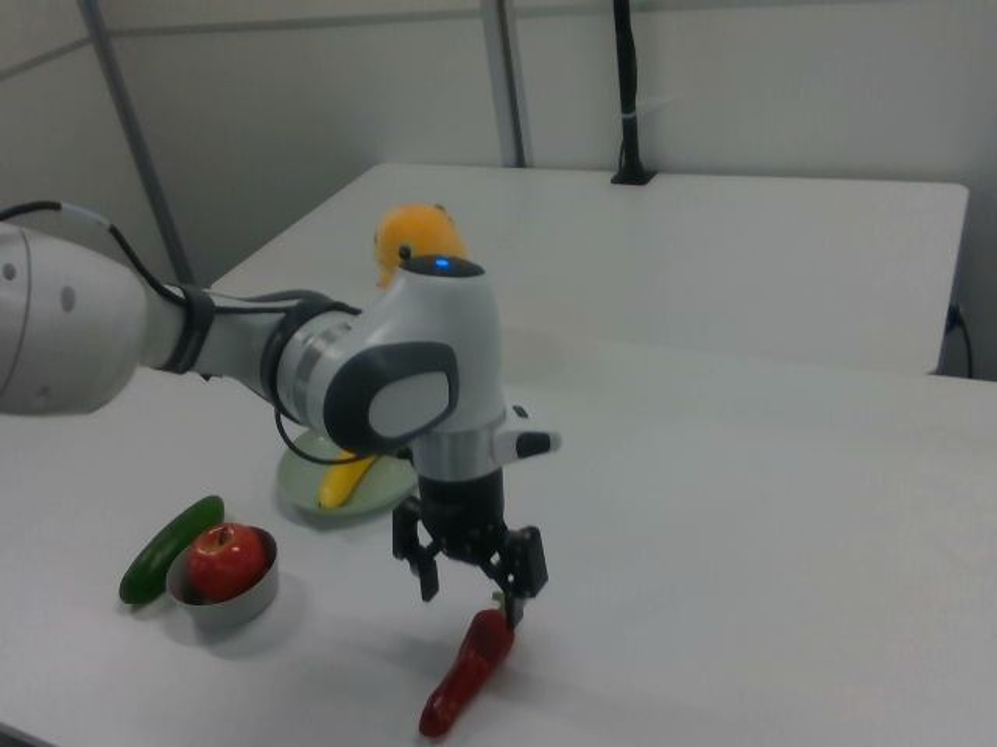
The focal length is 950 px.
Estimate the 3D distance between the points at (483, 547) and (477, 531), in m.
0.016
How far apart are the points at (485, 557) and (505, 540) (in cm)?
2.5
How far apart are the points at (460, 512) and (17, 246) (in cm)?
41.1
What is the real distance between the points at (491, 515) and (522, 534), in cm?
3.3
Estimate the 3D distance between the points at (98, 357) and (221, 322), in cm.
18.1
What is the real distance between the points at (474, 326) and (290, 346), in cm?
14.1
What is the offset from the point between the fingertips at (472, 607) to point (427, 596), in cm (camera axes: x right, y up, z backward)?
-4.3, 0.8, -1.0
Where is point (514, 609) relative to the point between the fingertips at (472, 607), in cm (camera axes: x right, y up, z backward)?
3.9, 0.8, 3.7
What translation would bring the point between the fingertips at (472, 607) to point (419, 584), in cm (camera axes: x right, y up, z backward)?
-5.1, 1.9, -1.2
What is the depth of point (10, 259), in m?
0.513
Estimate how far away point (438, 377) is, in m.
0.707
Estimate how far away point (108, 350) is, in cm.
54.4
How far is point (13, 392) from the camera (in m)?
0.521
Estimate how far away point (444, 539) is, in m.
0.845
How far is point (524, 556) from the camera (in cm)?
81.7
